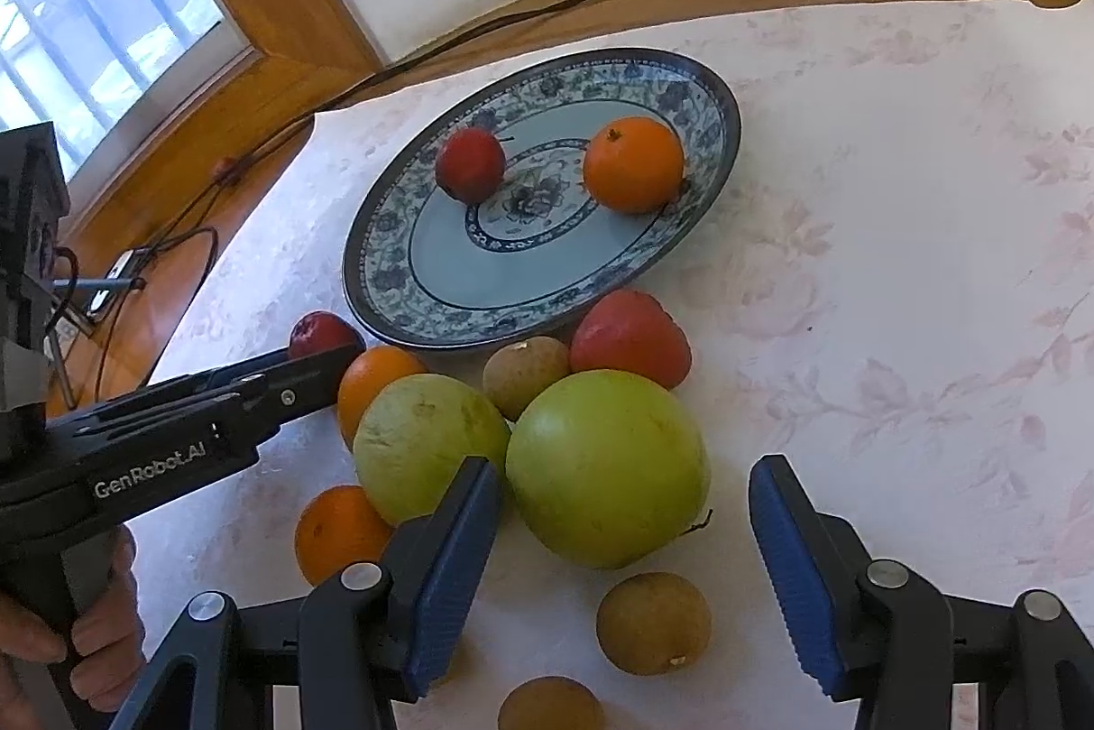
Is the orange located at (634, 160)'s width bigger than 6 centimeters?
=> no
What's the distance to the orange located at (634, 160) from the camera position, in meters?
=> That's 0.178 meters.
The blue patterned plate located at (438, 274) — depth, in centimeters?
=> The blue patterned plate located at (438, 274) sits about 21.6 centimeters away.
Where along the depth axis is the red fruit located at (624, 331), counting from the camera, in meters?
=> I'd say 0.143 meters.
